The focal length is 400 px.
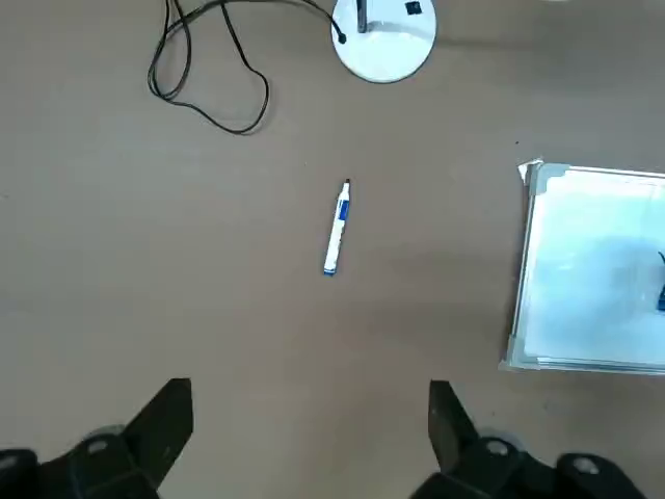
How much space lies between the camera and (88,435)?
58.8 centimetres

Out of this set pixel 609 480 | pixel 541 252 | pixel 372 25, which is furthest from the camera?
pixel 541 252

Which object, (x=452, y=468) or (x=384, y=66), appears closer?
(x=452, y=468)

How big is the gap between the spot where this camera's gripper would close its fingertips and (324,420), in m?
0.48

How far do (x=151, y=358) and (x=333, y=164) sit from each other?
382 millimetres

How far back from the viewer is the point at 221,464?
60.1cm

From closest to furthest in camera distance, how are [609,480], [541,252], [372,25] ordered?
[609,480] < [372,25] < [541,252]

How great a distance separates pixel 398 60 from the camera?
1.756 ft

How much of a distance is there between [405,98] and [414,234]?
0.614 ft

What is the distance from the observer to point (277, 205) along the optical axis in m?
0.56

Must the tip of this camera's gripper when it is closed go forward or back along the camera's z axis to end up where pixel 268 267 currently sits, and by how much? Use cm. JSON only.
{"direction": "forward", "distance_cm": 41.6}

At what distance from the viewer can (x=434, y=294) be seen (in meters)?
0.58

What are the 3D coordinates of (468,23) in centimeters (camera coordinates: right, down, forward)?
(18.1, -31.3, 54.0)

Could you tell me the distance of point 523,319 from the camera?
1.895 ft

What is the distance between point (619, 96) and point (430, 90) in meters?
0.26

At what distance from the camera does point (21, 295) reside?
0.57 meters

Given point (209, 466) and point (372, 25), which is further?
point (209, 466)

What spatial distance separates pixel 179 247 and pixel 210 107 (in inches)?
7.80

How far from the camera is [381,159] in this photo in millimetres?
559

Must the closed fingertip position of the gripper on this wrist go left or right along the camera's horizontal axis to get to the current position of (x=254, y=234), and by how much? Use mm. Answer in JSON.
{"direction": "left", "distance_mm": 104}

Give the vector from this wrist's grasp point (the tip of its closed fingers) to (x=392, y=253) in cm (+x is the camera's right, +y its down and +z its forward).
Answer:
(9.1, -5.4, 41.8)

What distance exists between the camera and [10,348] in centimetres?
57.6

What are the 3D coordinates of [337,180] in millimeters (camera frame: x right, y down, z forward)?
(4, -104, 561)

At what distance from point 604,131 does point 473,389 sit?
1.353 ft

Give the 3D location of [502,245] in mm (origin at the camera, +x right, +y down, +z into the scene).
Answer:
(241, -13, 576)

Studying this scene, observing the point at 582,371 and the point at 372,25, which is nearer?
the point at 372,25

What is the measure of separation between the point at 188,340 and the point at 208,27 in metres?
0.43
